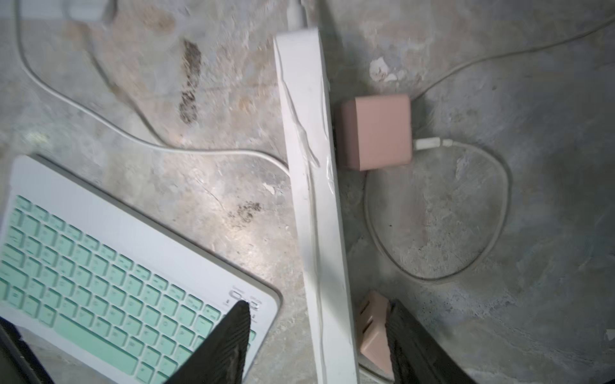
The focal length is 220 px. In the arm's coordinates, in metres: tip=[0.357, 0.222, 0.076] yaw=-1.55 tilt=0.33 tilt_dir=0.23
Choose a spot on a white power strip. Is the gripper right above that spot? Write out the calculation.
White power strip: at (313, 165)
Spot straight below the gripper: (318, 267)
Offset right in the picture ≈ -0.005 m
Offset up in the picture ≈ 0.058 m
Picture right, in the arm's axes = (cos(yaw), sin(yaw)) = (cos(-1.55), sin(-1.55)) = (0.021, -1.000)
Picture up, in the arm's axes = (-sin(yaw), cos(yaw)) = (1.000, 0.021)
Move = offset right * picture right + offset up * picture up = -0.005 * (0.021, -1.000) + 0.058 * (1.000, 0.021) = (0.058, 0.006) m
New position = tip + move = (0.357, 0.222) + (0.058, 0.006) = (0.415, 0.228) m
Distance to move = sqrt(0.058^2 + 0.006^2) = 0.058 m
Lined up (within 0.02 m)? 0.058 >= 0.02, so no
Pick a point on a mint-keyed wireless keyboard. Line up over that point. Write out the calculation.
Mint-keyed wireless keyboard: at (100, 265)
Spot straight below the gripper: (318, 267)
Offset right in the picture ≈ -0.199 m
Offset up in the picture ≈ -0.029 m
Picture right, in the arm's axes = (cos(yaw), sin(yaw)) = (cos(-1.55), sin(-1.55)) = (0.021, -1.000)
Picture up, in the arm's axes = (-sin(yaw), cos(yaw)) = (1.000, 0.021)
Move = offset right * picture right + offset up * picture up = -0.199 * (0.021, -1.000) + (-0.029) * (1.000, 0.021) = (-0.033, 0.198) m
New position = tip + move = (0.357, 0.222) + (-0.033, 0.198) = (0.324, 0.420) m
Distance to move = sqrt((-0.033)^2 + 0.198^2) = 0.201 m
Lined up to begin with (within 0.02 m)? 0.201 >= 0.02, so no
